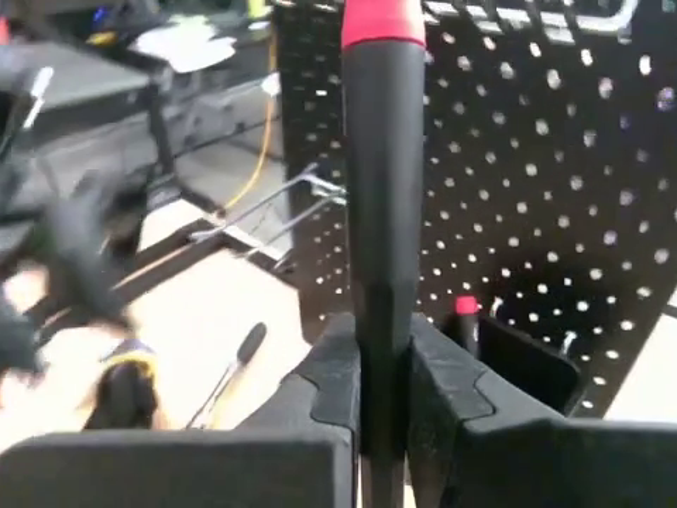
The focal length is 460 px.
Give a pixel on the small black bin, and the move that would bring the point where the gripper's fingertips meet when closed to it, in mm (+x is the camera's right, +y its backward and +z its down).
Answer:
(518, 359), offset (116, -211, 55)

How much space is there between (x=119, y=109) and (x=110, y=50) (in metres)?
1.784

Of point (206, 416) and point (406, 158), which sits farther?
point (206, 416)

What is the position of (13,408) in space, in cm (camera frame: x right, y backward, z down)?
(-36.0, -50.0, 17.1)

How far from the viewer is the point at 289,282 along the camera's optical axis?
67.9 cm

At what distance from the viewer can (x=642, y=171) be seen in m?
0.229

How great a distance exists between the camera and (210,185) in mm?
2750

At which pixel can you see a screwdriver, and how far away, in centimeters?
(382,185), 8.0 centimeters

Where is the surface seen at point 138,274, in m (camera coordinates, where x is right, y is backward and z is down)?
(-0.299, -0.683, 0.031)

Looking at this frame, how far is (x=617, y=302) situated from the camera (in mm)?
268

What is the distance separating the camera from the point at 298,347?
0.577 m

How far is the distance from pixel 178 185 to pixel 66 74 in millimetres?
1871

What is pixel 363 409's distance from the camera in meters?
0.089

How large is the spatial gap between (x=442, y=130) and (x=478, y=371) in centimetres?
24.6

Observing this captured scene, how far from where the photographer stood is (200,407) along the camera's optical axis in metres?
0.507

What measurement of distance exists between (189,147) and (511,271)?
326.2cm

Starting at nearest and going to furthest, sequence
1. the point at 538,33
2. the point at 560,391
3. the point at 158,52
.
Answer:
1. the point at 538,33
2. the point at 560,391
3. the point at 158,52

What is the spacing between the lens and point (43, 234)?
21.0 centimetres

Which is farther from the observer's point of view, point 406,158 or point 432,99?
point 432,99
